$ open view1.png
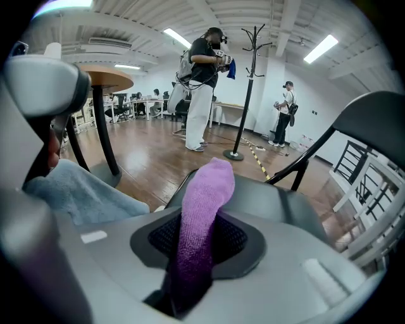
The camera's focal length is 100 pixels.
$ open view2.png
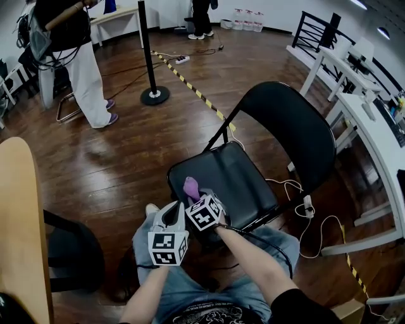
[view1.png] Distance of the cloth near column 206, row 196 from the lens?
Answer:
0.09 metres
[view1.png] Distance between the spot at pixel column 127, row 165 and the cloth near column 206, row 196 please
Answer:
1.08 metres
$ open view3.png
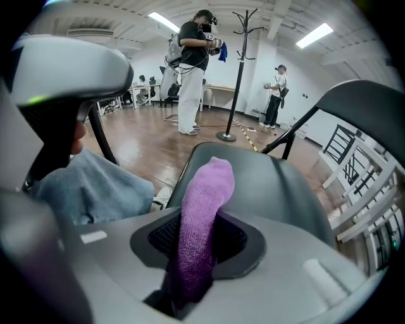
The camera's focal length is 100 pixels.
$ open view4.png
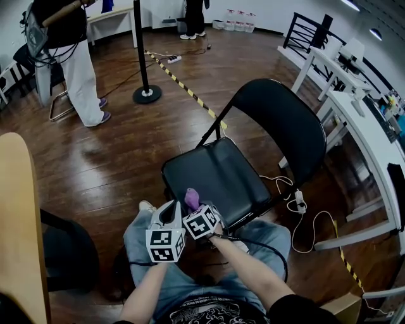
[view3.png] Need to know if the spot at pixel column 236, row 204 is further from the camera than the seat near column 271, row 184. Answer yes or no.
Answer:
no
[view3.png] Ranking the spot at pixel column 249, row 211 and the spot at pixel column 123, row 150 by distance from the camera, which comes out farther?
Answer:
the spot at pixel column 123, row 150
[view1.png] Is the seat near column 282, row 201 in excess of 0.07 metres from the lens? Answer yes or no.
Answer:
yes
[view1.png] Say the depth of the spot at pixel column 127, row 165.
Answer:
0.85 metres
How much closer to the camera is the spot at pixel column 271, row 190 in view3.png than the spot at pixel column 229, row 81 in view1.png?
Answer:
2.41 metres
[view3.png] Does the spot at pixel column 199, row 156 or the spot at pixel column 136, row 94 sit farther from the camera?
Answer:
the spot at pixel column 136, row 94
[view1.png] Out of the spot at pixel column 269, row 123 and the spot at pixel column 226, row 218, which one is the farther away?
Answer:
the spot at pixel column 269, row 123
